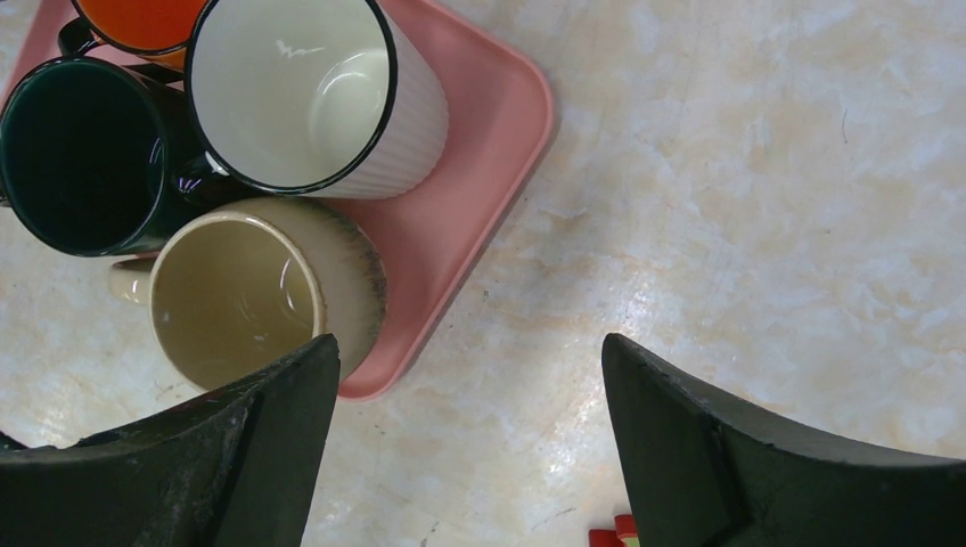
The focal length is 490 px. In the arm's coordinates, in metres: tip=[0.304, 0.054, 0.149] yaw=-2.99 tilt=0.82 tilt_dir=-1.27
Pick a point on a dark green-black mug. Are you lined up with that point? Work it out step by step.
Dark green-black mug: at (108, 181)
Going straight down, the gripper lands at: (510, 298)
Gap right in the image ≈ -0.207 m
Gap up in the image ≈ 0.063 m
Image right, in the arm's axes = (cos(yaw), sin(yaw)) = (cos(-2.99), sin(-2.99)) = (-0.989, -0.151)
Image up, in the arm's axes = (-sin(yaw), cos(yaw)) = (0.151, -0.989)
Move = gap right × image right + gap up × image up = -0.207 × (-0.989, -0.151) + 0.063 × (0.151, -0.989) = (0.214, -0.031) m
Target = tip + move = (0.304, 0.054) + (0.214, -0.031) = (0.518, 0.023) m
Length of the move = √(0.214² + (-0.031)²) = 0.216 m
Lined up (within 0.02 m)? 0.216 ≥ 0.02, so no
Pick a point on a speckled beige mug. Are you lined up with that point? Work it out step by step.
Speckled beige mug: at (263, 278)
Going straight down, the gripper lands at: (510, 298)
Gap right in the image ≈ -0.124 m
Gap up in the image ≈ 0.013 m
Image right, in the arm's axes = (cos(yaw), sin(yaw)) = (cos(-2.99), sin(-2.99)) = (-0.989, -0.151)
Image up, in the arm's axes = (-sin(yaw), cos(yaw)) = (0.151, -0.989)
Move = gap right × image right + gap up × image up = -0.124 × (-0.989, -0.151) + 0.013 × (0.151, -0.989) = (0.125, 0.006) m
Target = tip + move = (0.304, 0.054) + (0.125, 0.006) = (0.429, 0.060) m
Length of the move = √(0.125² + 0.006²) = 0.125 m
Lined up (within 0.02 m)? 0.125 ≥ 0.02, so no
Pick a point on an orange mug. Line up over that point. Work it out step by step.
Orange mug: at (146, 27)
Going straight down, the gripper lands at: (510, 298)
Gap right in the image ≈ -0.151 m
Gap up in the image ≈ 0.124 m
Image right, in the arm's axes = (cos(yaw), sin(yaw)) = (cos(-2.99), sin(-2.99)) = (-0.989, -0.151)
Image up, in the arm's axes = (-sin(yaw), cos(yaw)) = (0.151, -0.989)
Move = gap right × image right + gap up × image up = -0.151 × (-0.989, -0.151) + 0.124 × (0.151, -0.989) = (0.168, -0.100) m
Target = tip + move = (0.304, 0.054) + (0.168, -0.100) = (0.472, -0.046) m
Length of the move = √(0.168² + (-0.100)²) = 0.196 m
Already lined up (within 0.02 m)? 0.196 ≥ 0.02, so no
